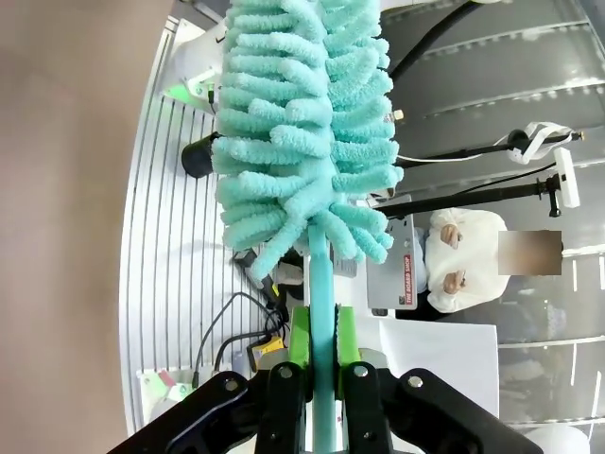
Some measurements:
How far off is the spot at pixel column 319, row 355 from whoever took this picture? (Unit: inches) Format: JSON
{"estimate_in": 4.8}

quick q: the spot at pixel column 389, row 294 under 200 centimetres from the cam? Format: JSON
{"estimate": true}

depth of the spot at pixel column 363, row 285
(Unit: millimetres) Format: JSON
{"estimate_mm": 1106}

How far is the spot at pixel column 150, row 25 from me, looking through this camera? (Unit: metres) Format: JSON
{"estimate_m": 0.506}

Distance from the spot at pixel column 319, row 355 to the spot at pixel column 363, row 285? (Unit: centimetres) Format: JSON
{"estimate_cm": 101.1}

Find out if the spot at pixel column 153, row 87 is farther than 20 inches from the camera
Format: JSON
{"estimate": true}

